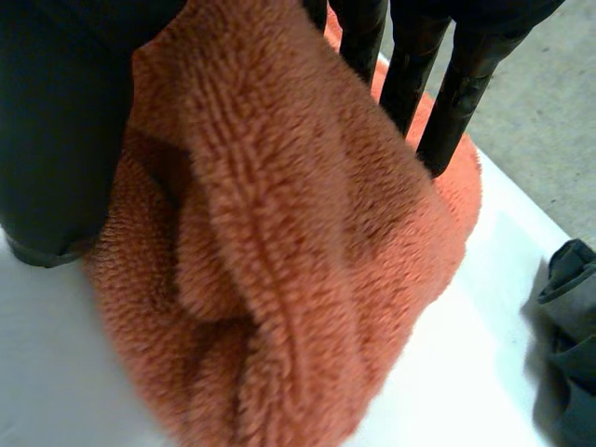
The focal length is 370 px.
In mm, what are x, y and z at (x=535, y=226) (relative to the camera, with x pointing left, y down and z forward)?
(-272, 7, 412)

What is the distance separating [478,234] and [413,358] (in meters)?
0.168

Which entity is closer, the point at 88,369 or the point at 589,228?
the point at 88,369

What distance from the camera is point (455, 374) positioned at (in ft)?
0.496

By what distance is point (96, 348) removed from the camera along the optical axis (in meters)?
0.083

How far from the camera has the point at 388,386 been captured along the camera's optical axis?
0.127 meters

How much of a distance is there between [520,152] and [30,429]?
59.8 centimetres

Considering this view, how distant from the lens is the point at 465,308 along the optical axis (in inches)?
7.51

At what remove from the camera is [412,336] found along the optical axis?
15.1 cm

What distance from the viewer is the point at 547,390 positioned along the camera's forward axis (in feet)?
0.597

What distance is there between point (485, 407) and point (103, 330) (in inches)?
5.78

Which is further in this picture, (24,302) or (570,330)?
(570,330)

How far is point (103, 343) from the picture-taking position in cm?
8.4

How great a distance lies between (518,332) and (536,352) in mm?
14

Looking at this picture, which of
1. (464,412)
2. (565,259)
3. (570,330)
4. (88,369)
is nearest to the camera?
(88,369)

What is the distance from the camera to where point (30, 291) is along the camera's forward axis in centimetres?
8.3

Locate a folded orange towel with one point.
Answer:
(279, 278)

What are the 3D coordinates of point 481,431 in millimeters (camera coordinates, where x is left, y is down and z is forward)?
(-71, 80, 138)
